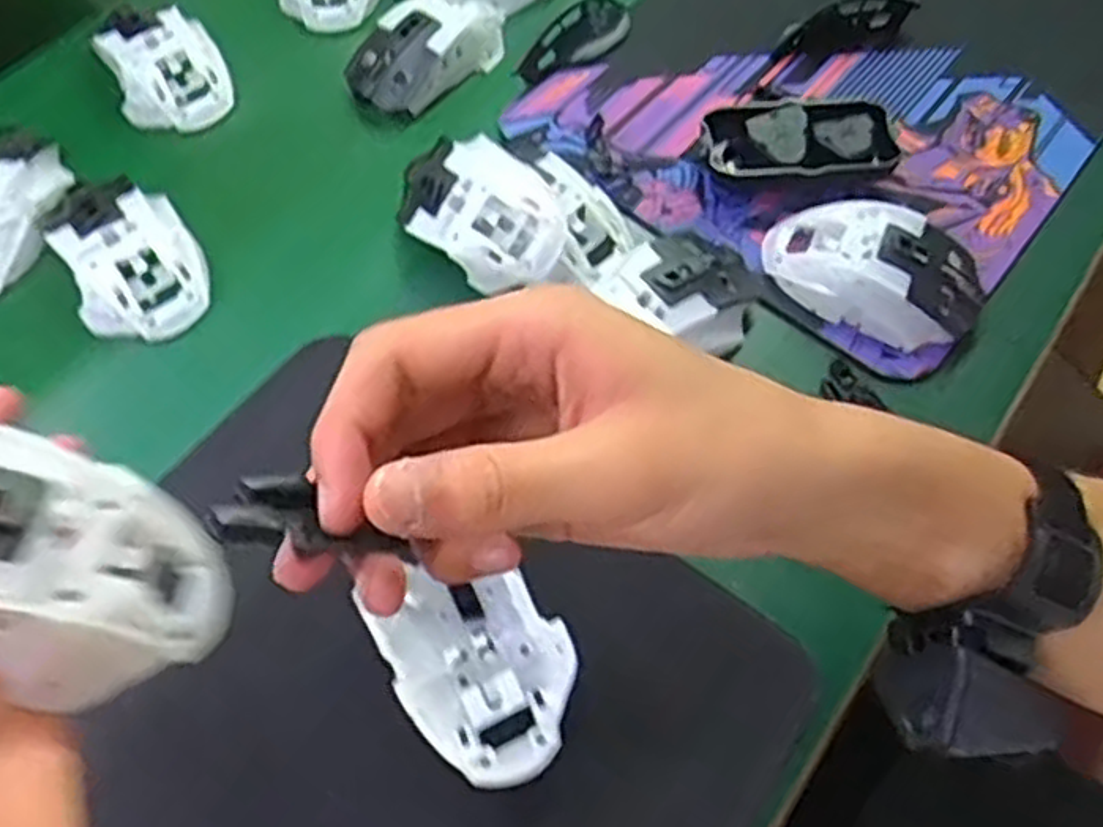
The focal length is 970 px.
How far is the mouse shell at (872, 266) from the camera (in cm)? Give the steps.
Opposite edges: (771, 228), (980, 312)
Actual size ≈ 12.0 cm
Apparent size = √((980 - 771)² + (312 - 228)²) = 225 px
Distance = focal length × actual size / apparent size = 970 × 12.0 / 225 = 51.7 cm
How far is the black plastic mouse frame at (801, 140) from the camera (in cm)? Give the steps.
Opposite edges: (701, 143), (894, 135)
Actual size ≈ 11.2 cm
Apparent size = √((894 - 701)² + (143 - 135)²) = 193 px
Distance = focal length × actual size / apparent size = 970 × 11.2 / 193 = 56.3 cm
